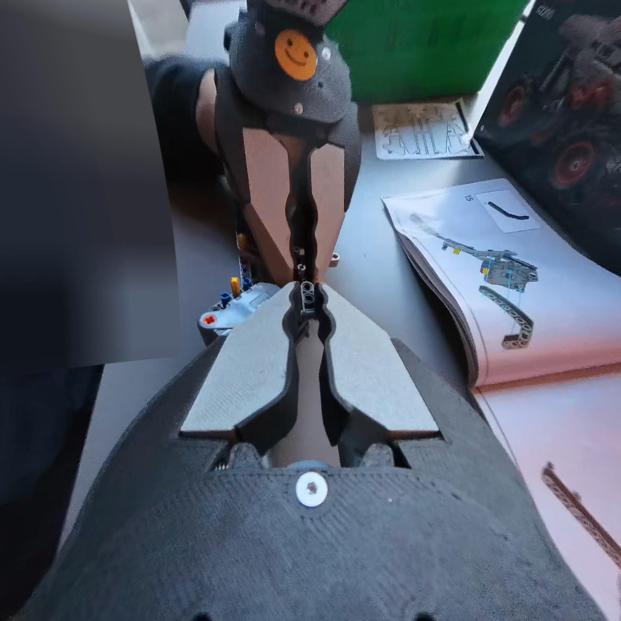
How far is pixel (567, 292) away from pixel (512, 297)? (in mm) 37
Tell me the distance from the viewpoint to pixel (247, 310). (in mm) 141
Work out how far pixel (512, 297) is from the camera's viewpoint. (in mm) 163
